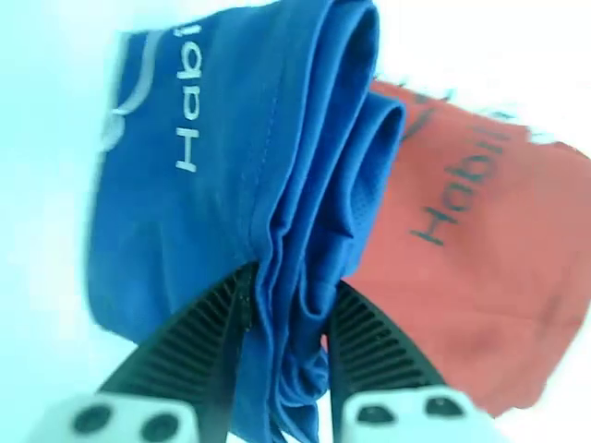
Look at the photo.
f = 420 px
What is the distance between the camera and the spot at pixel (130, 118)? From the viewpoint of this photo, the spot at pixel (130, 118) is 204 millimeters away.
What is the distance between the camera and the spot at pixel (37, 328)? From the viewpoint of this photo, the spot at pixel (37, 328) is 238 millimeters away.
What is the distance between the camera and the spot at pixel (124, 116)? From the viewpoint of this photo, the spot at pixel (124, 116) is 209 millimeters away.
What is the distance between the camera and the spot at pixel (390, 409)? From the viewpoint of this photo, the spot at pixel (390, 409) is 75 millimeters away.
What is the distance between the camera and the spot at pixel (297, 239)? From the viewpoint of this photo, the spot at pixel (297, 239) is 123 millimeters away.
